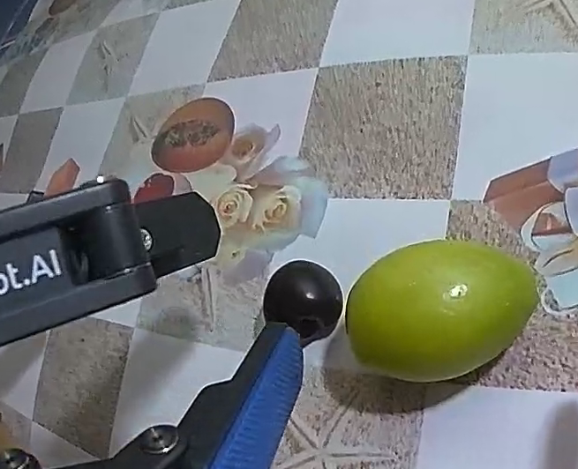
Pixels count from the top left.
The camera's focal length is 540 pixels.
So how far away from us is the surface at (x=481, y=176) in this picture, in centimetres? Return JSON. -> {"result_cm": 17}
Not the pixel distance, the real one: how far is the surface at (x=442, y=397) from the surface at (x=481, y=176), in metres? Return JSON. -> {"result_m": 0.08}
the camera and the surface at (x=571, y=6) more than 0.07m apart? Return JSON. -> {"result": true}
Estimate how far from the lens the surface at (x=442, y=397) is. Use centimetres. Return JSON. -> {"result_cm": 16}
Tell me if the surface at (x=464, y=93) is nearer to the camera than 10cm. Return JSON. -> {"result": false}
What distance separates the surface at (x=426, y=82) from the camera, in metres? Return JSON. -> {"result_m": 0.20}
